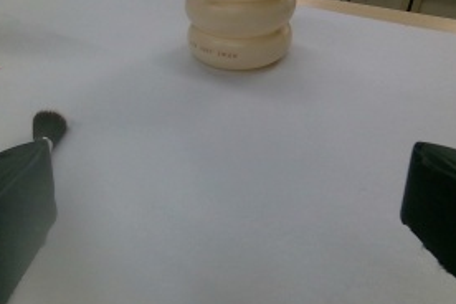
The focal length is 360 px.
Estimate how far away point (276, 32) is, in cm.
32.4
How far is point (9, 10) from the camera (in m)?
0.51
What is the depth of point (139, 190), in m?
0.23
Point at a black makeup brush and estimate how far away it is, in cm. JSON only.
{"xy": [50, 126], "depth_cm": 26.3}
